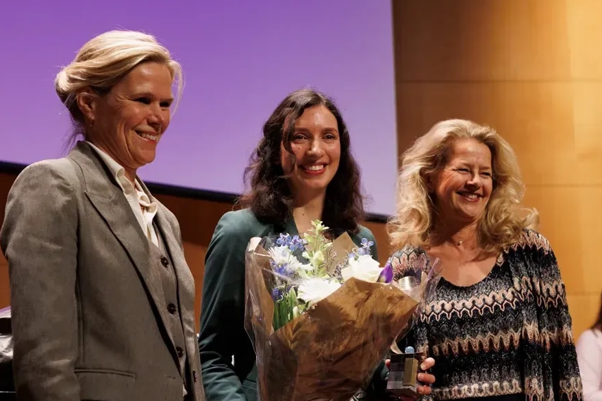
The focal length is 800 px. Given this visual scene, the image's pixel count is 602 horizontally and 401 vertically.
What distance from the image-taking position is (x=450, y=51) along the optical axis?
5113 millimetres

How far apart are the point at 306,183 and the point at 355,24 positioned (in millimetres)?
2602

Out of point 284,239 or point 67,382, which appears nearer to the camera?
point 67,382

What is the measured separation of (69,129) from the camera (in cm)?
169

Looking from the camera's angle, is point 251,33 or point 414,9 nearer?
point 251,33

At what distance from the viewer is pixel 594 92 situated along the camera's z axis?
523 centimetres

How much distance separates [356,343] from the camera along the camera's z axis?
145 cm

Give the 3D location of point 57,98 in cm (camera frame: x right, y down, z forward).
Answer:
(-104, -44, 340)

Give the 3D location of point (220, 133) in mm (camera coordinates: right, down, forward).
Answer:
(-387, -323, 3845)

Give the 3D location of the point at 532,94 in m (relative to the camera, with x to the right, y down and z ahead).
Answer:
(1.50, -0.69, 5.19)

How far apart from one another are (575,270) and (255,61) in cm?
258

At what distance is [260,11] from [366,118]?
0.86 metres

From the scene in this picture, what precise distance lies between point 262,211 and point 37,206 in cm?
81

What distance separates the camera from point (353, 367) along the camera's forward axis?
1479 millimetres

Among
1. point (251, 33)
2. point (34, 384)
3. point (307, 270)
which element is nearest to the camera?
point (34, 384)

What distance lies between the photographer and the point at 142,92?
1589 mm

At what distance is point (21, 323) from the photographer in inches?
52.4

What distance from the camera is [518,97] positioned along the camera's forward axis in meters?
5.18

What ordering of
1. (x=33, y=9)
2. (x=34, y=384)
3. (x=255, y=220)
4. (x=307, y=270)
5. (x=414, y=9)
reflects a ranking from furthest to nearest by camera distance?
(x=414, y=9), (x=33, y=9), (x=255, y=220), (x=307, y=270), (x=34, y=384)

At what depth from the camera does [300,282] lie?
1487mm

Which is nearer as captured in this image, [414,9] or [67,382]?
[67,382]

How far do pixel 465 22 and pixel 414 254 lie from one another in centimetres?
300

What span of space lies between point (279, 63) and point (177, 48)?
25.1 inches
